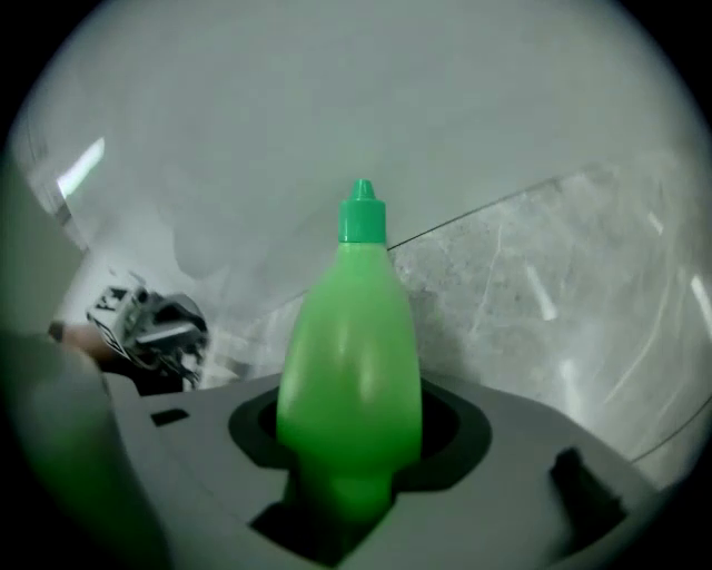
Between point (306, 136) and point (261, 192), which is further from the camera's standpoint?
point (261, 192)

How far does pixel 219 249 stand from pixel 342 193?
203 millimetres

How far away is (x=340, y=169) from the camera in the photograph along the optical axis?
0.120 m

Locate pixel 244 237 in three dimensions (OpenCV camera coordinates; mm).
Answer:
(-145, -60, 183)

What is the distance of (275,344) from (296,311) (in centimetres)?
7.4

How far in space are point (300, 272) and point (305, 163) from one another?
145 mm

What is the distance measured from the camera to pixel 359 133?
9.6 centimetres

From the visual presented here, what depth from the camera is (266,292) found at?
0.275 metres

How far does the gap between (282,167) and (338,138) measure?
0.053 metres

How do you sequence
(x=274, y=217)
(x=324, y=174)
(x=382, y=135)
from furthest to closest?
(x=274, y=217), (x=324, y=174), (x=382, y=135)

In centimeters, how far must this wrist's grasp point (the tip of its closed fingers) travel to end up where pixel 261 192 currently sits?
16.6

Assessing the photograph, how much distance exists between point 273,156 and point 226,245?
152 millimetres

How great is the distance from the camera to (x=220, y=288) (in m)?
0.273

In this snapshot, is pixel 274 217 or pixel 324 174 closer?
pixel 324 174

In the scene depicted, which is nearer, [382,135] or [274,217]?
[382,135]

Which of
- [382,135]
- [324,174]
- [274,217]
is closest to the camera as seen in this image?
[382,135]

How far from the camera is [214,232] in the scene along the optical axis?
6.88 inches

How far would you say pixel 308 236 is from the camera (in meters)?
0.177

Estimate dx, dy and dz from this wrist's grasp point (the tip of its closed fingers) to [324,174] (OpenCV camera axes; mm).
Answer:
(-22, -145, 16)

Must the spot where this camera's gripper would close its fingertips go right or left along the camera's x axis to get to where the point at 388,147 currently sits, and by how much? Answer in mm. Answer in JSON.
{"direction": "right", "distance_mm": 29}

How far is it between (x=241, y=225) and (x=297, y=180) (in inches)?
3.74

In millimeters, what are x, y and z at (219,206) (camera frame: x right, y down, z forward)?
(-154, -86, 143)

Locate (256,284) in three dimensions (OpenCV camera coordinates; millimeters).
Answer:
(-176, -1, 260)

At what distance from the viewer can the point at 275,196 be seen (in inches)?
5.42

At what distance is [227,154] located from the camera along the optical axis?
0.101m

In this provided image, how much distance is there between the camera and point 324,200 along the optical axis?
14.2cm
